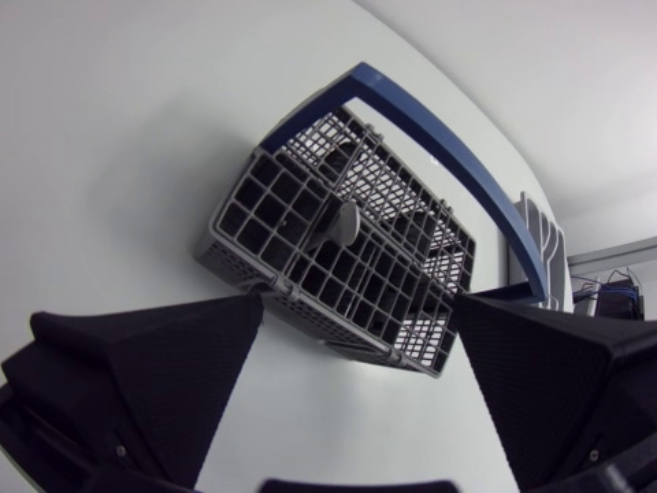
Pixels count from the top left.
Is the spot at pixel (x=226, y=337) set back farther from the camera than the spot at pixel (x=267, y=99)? Nope.
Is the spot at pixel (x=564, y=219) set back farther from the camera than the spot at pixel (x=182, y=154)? Yep.
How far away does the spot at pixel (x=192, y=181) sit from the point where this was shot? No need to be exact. About 0.28 meters.
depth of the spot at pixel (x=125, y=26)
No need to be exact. About 0.24 meters.
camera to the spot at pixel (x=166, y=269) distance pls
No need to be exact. About 0.25 meters.
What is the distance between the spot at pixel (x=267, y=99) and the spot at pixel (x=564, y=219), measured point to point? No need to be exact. About 1.20 meters.
